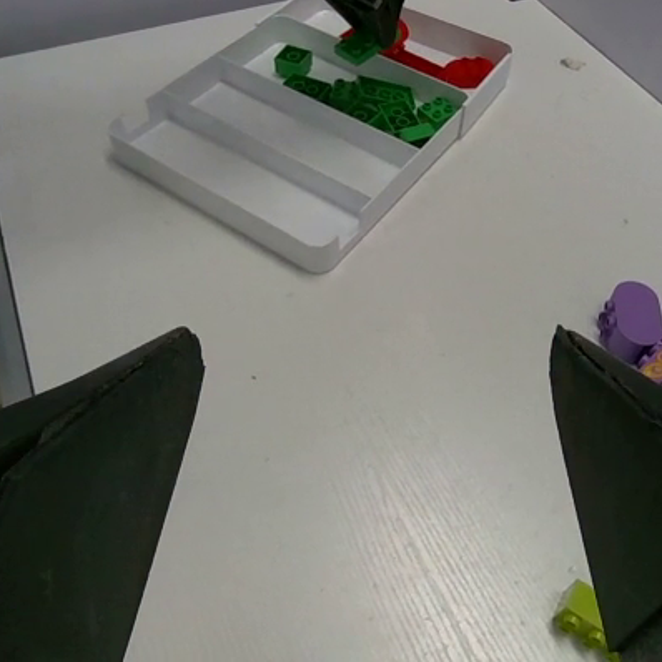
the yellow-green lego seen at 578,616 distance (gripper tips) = 32.0 centimetres
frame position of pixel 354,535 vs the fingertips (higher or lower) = lower
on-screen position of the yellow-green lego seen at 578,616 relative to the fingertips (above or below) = below
